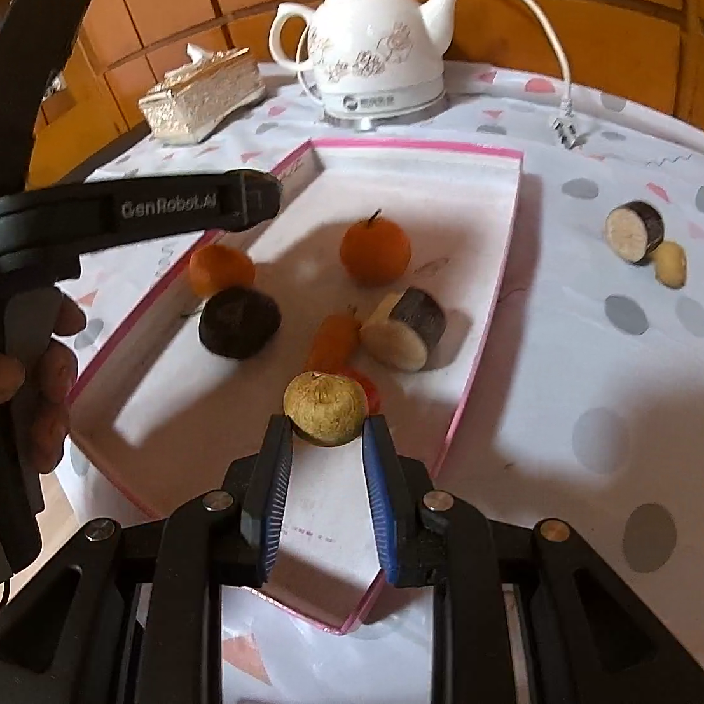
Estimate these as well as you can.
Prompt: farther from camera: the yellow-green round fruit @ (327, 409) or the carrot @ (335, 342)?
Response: The more distant is the carrot.

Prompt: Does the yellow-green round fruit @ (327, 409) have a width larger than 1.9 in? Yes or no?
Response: no

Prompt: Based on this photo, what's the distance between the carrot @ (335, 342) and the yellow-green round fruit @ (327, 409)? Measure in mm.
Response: That's roughly 68 mm.

